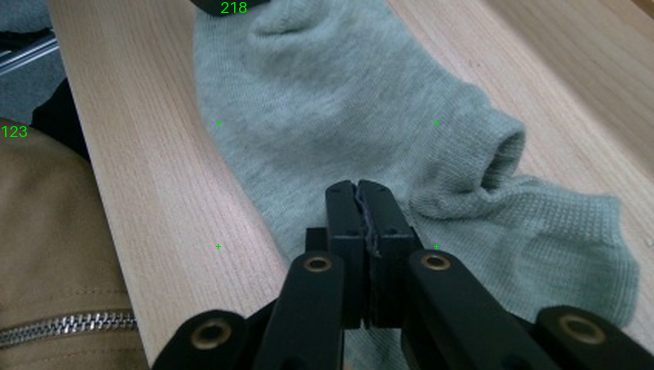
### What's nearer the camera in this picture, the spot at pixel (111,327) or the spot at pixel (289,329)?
the spot at pixel (289,329)

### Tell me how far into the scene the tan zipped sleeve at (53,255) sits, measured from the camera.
approximately 13.7 centimeters

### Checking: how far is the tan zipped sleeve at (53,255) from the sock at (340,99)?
approximately 13.3 centimeters

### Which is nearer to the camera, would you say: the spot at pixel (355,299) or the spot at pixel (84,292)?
the spot at pixel (355,299)

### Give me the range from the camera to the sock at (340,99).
approximately 12.2 centimeters

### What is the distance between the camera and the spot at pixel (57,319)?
approximately 12.9 centimeters

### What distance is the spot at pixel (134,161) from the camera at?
approximately 13.5 centimeters

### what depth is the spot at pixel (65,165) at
approximately 15.4 centimeters

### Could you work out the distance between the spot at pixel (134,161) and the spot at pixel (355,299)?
approximately 11.0 centimeters

